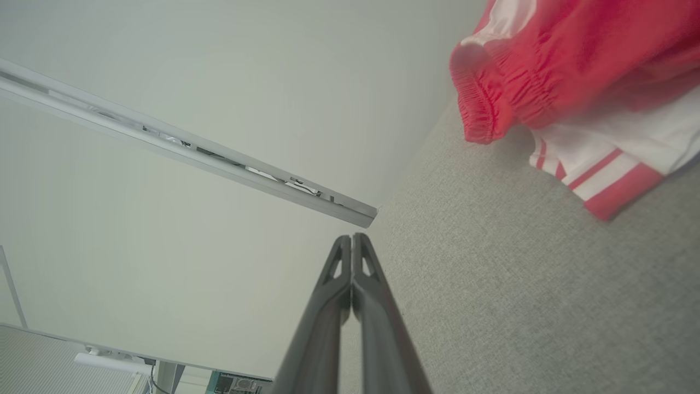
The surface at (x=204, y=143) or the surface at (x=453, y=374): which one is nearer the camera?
the surface at (x=453, y=374)
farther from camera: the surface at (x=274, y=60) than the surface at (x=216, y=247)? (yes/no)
no
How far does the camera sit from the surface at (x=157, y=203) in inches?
~28.8 inches
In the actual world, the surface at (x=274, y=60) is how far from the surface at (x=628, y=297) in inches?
~25.8 inches
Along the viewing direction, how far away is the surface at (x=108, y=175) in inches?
~26.9 inches
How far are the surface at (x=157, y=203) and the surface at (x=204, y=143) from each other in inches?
~9.1 inches
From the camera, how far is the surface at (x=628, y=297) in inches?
~4.6 inches
